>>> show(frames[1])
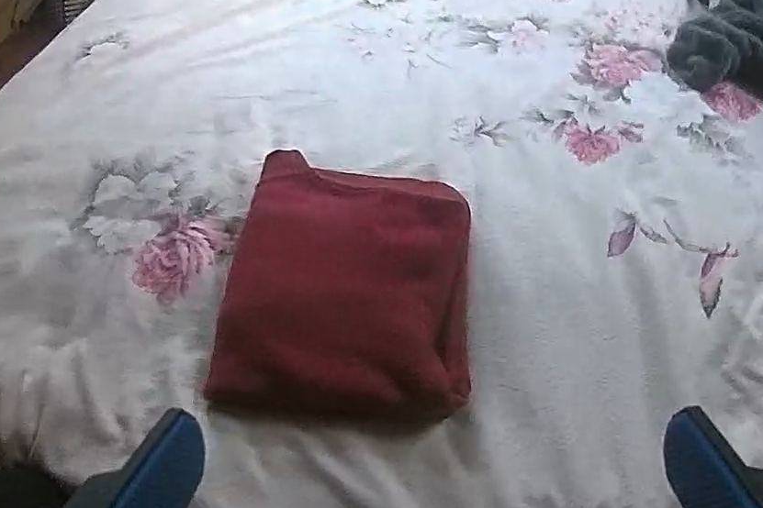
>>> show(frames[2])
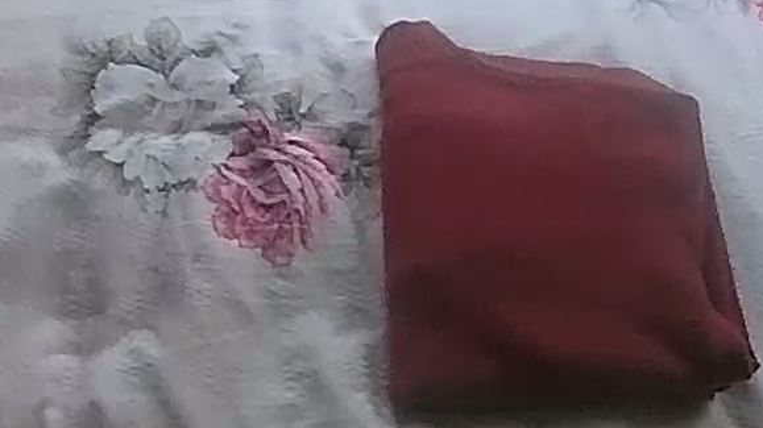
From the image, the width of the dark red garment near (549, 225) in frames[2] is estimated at twenty-four centimetres.
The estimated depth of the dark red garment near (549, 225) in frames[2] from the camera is fifty-three centimetres.
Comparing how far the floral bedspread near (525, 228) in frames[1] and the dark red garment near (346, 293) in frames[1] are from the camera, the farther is the floral bedspread.
